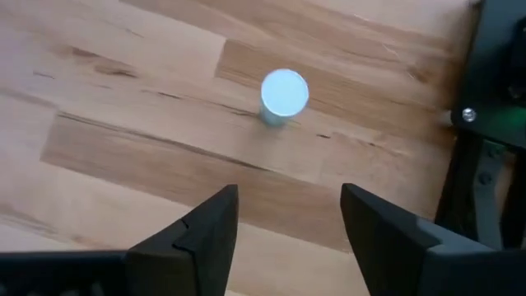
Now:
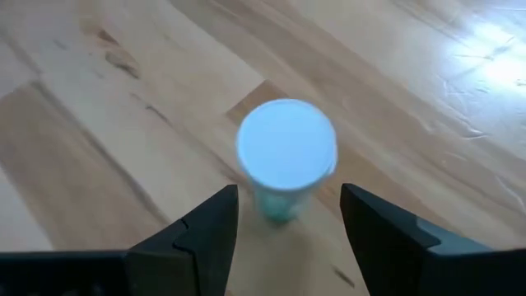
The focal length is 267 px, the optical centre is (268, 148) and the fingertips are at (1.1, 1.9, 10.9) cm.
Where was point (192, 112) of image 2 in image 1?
[190, 84]
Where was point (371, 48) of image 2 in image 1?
out of view
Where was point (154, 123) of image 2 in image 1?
[169, 102]
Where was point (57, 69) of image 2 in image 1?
[65, 96]
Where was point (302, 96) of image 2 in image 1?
[260, 42]
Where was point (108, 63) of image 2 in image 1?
[102, 74]
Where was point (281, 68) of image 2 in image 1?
[233, 24]
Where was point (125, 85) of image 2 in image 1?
[131, 86]
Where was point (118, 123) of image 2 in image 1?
[146, 113]
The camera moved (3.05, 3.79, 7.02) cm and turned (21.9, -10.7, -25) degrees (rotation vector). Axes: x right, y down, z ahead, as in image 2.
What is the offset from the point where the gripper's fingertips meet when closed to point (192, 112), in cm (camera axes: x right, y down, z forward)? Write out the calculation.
In image 1: (190, 84)
Lens distortion: small
With the camera's turn undone = (190, 84) rotated by (-21.9, 10.7, 25) degrees = (253, 170)
Parallax in x = 253 − 192 = 61 px
Pixels from centre = 253 − 268 = -15 px
Depth = (focal length × move right − pixels from centre × move ahead) ÷ parallax = (267 × 3.05 − (-15) × 7.02) ÷ 61 = (814.35 − (-105.3)) ÷ 61 = 919.65 ÷ 61 = 15.1 cm
Right of the camera = (x − centre x) × depth ÷ focal length = (192 − 268) × 15.1 ÷ 267 = -4.3 cm
Down from the camera = (y − centre y) × depth ÷ focal length = (112 − 148) × 15.1 ÷ 267 = -2.0 cm
From the fingertips = (right, down, depth) − fingertips = (-4.3, -2.0, 15.1) − (1.1, 1.9, 10.9) = (-5.4, -3.9, 4.2) cm
Would closing now pinch that exact spot? no
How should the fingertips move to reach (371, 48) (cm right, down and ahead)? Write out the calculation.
In image 1: out of view, so can't triangulate
Depth ≈ 16.4 cm
Right of the camera = (x − centre x) × depth ÷ focal length = (371 − 268) × 16.4 ÷ 267 = 6.3 cm
Down from the camera = (y − centre y) × depth ÷ focal length = (48 − 148) × 16.4 ÷ 267 = -6.1 cm
From the fingertips = (right, down, depth) − fingertips = (6.3, -6.1, 16.4) − (1.1, 1.9, 10.9) = (5.2, -8.0, 5.5) cm
Would closing now pinch that exact spot? no
